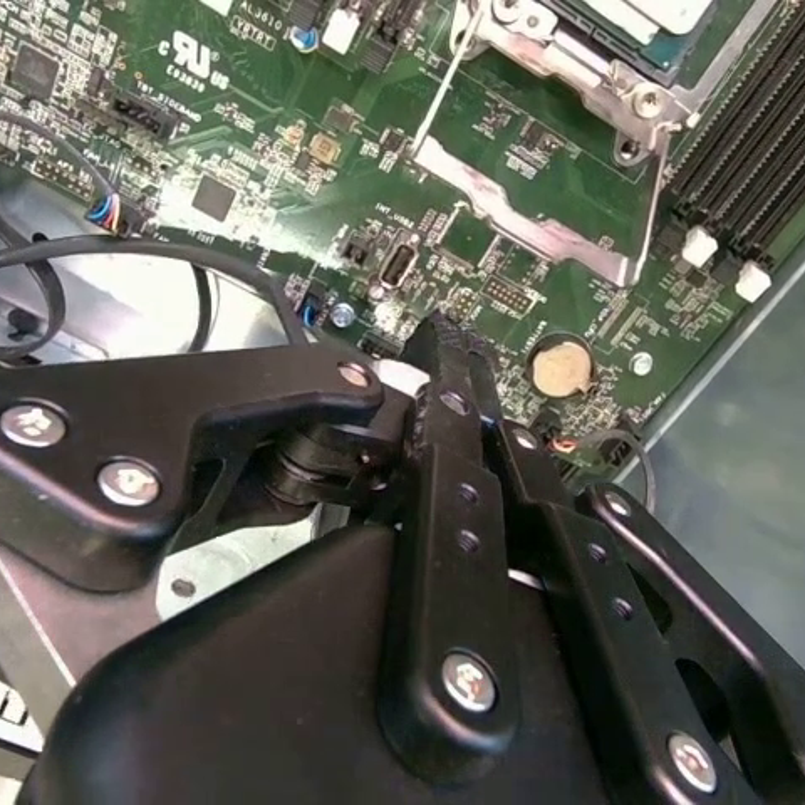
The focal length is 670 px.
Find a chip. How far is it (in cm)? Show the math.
Pixel: (32, 74)
Edges: (14, 65), (56, 81)
Size in pixels = sqrt((56 - 14)^2 + (81 - 65)^2) = 45 px
Physical size ≈ 1.2 cm
Depth = focal length * physical size / size in pixels = 670 * 1.2 / 45 = 17.9 cm
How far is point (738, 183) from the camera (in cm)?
19.3
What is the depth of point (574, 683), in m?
0.078
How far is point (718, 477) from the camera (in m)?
0.232
